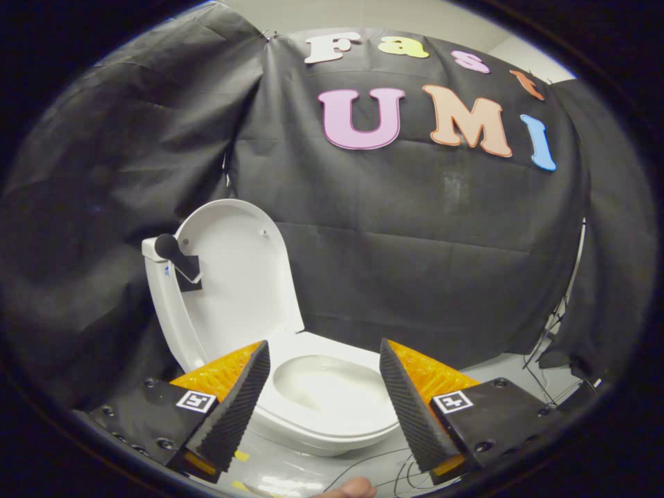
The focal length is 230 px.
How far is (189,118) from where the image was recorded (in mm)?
499

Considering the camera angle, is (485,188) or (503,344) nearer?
(485,188)

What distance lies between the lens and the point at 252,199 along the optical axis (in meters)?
0.78

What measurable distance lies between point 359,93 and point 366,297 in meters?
0.83

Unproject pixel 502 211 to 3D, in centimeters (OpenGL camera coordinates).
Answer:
(56.5, 14.9, -59.0)

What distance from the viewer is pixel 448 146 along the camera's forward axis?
589mm

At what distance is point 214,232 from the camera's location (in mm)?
429

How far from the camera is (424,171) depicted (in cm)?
63.3

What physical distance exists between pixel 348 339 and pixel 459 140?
0.90 meters

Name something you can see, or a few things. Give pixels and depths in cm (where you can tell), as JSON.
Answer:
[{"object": "bowl", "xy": [327, 394]}, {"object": "pale floor", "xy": [292, 477]}, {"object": "toilet lid", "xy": [237, 277], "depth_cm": 49.3}, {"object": "cistern", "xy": [161, 304]}, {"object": "black cloth wall", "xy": [438, 263], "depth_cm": 67.6}]

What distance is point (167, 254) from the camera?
0.975 ft

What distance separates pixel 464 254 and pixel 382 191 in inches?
13.98

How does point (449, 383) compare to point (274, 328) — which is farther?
point (274, 328)

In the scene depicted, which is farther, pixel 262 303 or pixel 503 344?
pixel 503 344

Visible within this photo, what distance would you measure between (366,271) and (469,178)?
49.6 cm

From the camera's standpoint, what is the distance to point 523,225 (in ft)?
1.89

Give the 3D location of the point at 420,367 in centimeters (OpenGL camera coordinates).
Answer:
(4.8, -7.2, -9.9)

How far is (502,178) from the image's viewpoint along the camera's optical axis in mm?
565
